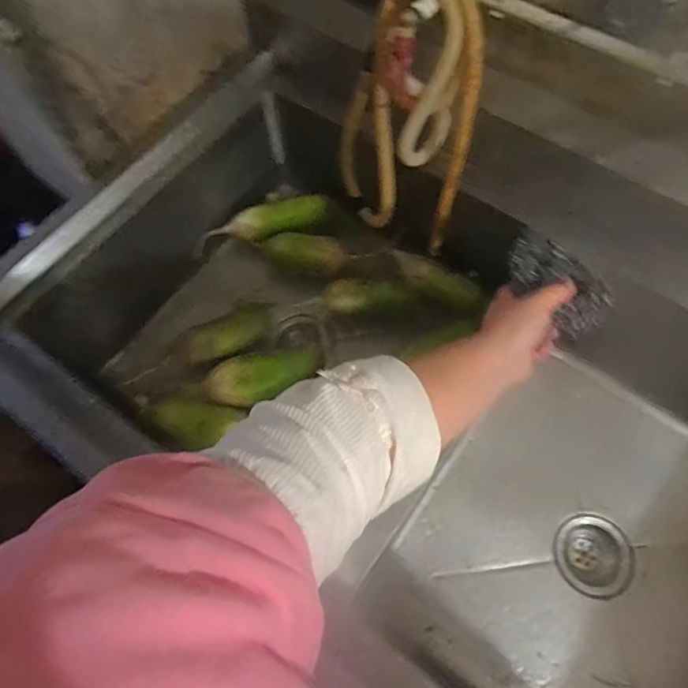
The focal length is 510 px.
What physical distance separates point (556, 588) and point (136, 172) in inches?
33.54

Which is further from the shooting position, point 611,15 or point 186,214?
point 186,214

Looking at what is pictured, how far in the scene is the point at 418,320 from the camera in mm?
864

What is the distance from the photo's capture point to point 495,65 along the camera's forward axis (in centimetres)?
60.3

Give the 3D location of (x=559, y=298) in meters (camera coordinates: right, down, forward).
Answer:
(0.208, -0.044, 0.486)

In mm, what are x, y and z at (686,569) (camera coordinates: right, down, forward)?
(483, 317, 712)

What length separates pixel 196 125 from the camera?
781 millimetres

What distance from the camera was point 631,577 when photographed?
0.729 m

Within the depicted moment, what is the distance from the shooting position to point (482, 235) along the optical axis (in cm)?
81.5

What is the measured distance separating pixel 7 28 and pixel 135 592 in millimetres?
639

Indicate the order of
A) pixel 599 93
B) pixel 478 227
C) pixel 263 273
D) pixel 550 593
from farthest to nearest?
pixel 263 273 > pixel 478 227 > pixel 550 593 > pixel 599 93

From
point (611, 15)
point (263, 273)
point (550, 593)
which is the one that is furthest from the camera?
point (263, 273)

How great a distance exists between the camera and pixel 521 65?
594 mm

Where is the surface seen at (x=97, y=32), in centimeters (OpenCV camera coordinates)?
(-30.7, -38.8, 62.9)

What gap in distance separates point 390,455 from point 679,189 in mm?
480

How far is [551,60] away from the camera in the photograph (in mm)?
577

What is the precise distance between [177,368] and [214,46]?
0.526 m

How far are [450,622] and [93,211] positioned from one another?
763 mm

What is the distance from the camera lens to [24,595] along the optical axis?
0.159m

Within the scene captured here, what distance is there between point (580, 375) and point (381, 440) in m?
0.569

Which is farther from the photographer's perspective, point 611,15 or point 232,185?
point 232,185

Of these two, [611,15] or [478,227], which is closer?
[611,15]

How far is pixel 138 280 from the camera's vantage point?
0.764 meters
